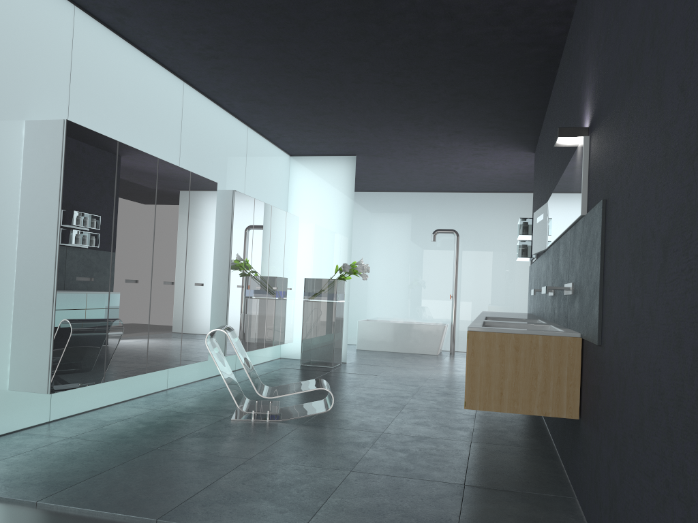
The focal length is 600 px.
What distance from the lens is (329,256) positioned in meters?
11.0

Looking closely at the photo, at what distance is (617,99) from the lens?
3113 mm

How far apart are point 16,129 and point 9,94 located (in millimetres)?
264

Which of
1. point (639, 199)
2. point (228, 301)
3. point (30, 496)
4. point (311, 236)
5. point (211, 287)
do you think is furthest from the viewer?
point (311, 236)

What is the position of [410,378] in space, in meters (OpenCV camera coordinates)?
(0.94, 1.60, 9.32)

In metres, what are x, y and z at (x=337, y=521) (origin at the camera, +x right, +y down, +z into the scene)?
(-0.06, 1.38, 3.37)

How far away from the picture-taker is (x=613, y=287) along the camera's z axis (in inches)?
119

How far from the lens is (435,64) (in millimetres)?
6530

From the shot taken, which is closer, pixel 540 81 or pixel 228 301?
pixel 540 81

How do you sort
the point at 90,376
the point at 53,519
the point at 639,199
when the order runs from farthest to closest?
the point at 90,376 → the point at 53,519 → the point at 639,199

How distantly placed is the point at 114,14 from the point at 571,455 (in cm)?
549

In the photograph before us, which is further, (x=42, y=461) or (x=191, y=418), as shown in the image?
(x=191, y=418)

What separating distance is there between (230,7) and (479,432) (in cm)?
456

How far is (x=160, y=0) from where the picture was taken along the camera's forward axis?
17.5 ft

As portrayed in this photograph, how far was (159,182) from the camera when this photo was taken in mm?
6252

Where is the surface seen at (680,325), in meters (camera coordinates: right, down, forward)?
(1.05, 0.16, 1.91)

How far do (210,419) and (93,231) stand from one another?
205 centimetres

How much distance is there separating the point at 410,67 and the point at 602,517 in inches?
199

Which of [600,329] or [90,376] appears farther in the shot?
[90,376]

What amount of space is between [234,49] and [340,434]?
13.4 ft

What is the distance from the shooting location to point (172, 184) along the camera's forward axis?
6491 millimetres

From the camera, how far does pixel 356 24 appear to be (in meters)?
5.66

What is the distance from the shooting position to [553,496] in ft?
13.1
